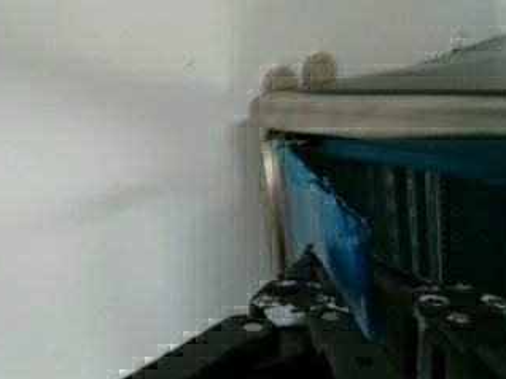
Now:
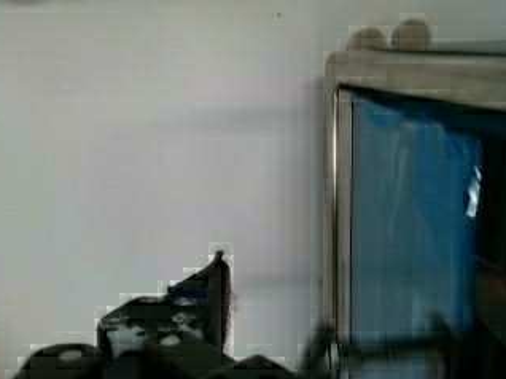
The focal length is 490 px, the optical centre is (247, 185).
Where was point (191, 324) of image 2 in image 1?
on the gripper
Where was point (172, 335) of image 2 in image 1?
on the gripper
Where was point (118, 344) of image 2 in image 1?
on the gripper
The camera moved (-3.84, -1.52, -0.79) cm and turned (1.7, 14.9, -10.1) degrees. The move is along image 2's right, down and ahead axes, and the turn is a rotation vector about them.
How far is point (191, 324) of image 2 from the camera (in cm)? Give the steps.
In image 1: it moves with the camera, so can't triangulate
Depth ≈ 11.1 cm
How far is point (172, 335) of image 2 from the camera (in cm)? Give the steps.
In image 1: it moves with the camera, so can't triangulate
Depth ≈ 10.3 cm
